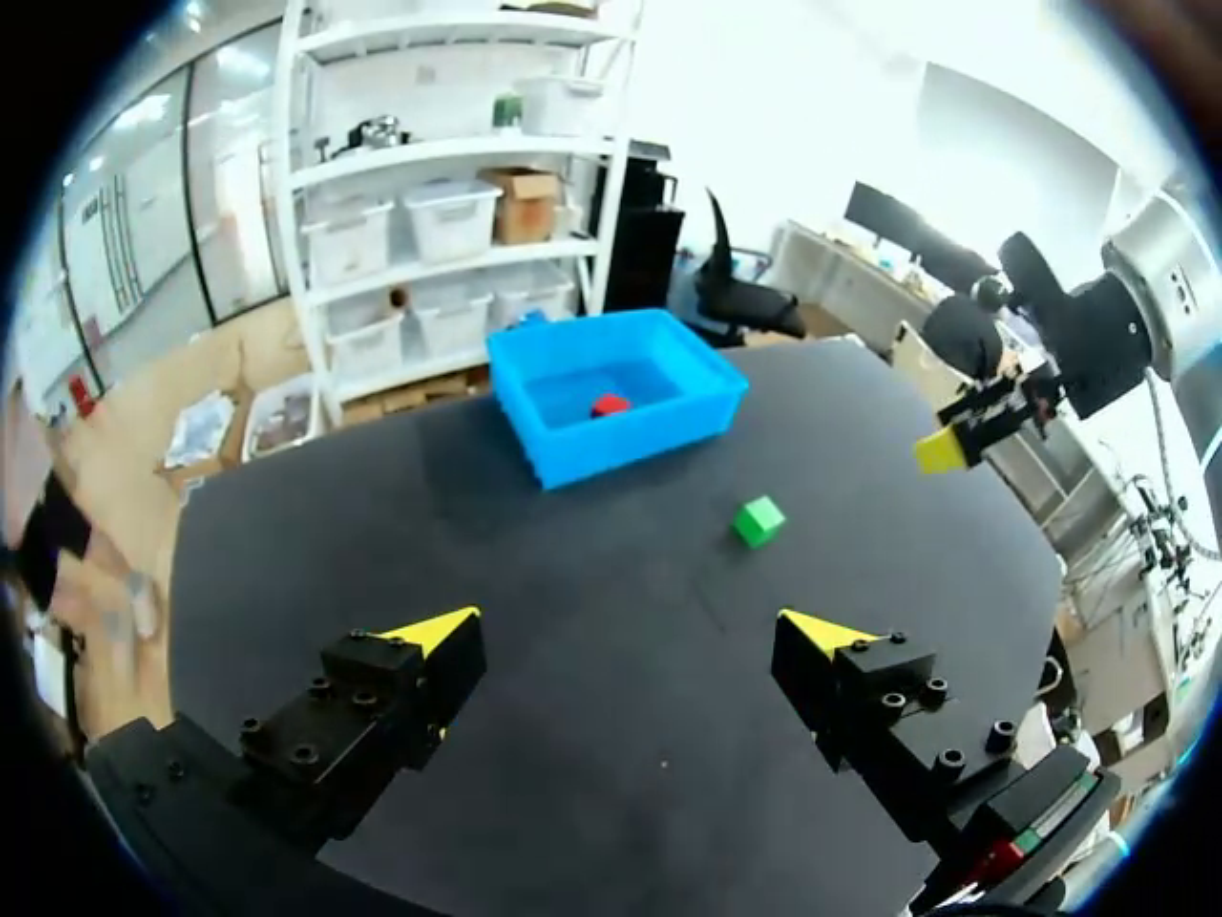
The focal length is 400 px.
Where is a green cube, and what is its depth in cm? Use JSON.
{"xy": [762, 518], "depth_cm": 33.6}
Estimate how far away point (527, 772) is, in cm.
19.7
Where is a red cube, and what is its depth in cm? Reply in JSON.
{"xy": [608, 402], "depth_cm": 40.1}
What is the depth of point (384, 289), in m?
1.149
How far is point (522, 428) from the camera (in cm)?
35.0
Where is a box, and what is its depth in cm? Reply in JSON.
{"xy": [631, 440], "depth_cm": 36.6}
